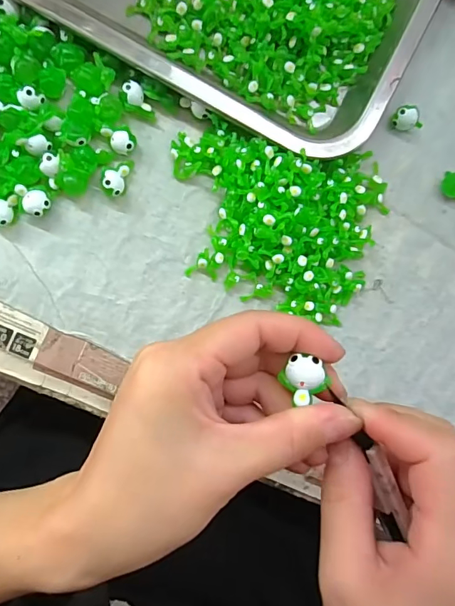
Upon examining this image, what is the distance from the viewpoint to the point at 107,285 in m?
0.277

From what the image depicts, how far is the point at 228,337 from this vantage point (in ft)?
0.520

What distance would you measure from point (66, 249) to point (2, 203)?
0.042 m

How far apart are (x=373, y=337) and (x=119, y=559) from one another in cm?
20.7

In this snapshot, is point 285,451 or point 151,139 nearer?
point 285,451

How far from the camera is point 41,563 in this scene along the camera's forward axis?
159 millimetres

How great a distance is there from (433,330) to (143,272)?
198 mm

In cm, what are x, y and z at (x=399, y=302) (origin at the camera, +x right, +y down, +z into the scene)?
(11.5, 0.0, 29.9)

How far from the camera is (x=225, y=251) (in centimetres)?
27.9

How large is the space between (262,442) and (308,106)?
218 mm

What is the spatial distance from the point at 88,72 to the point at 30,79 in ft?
0.109

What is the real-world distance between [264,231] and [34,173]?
0.453ft

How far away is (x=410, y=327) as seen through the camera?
301mm

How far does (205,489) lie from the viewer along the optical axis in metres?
0.152

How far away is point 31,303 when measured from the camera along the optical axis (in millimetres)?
272

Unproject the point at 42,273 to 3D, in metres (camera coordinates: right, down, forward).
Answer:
(-0.112, -0.018, 0.271)

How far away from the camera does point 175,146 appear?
274mm

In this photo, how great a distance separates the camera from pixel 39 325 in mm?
273

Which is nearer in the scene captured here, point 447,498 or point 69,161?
point 447,498

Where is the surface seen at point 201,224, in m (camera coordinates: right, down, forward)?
(-0.016, -0.049, 0.282)
